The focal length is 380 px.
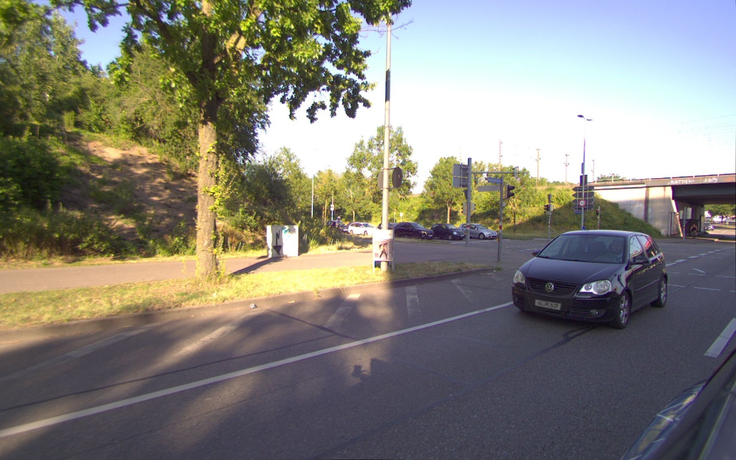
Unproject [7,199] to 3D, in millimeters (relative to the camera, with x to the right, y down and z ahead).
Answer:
(-10862, -764, 11637)

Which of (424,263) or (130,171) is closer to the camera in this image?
(424,263)

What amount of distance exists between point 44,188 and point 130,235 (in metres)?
2.90

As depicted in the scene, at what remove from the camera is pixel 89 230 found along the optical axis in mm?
11142

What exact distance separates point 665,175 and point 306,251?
51.1 metres

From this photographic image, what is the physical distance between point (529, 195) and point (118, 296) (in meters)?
46.2

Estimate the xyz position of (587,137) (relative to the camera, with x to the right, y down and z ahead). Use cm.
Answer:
(1859, -705, 3160)

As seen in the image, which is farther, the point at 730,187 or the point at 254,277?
the point at 730,187

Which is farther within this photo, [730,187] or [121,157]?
[730,187]

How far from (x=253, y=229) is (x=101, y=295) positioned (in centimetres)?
1097

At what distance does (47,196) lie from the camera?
1279cm

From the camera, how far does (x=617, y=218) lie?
45398 mm

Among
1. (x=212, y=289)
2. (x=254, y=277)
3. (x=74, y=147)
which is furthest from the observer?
(x=74, y=147)

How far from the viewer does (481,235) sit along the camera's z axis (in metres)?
36.1

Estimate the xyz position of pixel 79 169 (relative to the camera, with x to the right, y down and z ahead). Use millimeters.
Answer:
(-11441, -2191, 15381)

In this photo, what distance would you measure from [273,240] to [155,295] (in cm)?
661

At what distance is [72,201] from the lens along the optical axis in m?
13.9

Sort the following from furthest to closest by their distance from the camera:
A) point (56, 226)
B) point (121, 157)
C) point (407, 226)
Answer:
1. point (407, 226)
2. point (121, 157)
3. point (56, 226)

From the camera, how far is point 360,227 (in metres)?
41.3

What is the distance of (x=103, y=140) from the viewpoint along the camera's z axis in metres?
18.9

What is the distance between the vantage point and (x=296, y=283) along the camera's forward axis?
8.32m

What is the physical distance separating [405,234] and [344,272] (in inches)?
942

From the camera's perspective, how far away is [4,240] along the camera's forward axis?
1040 cm
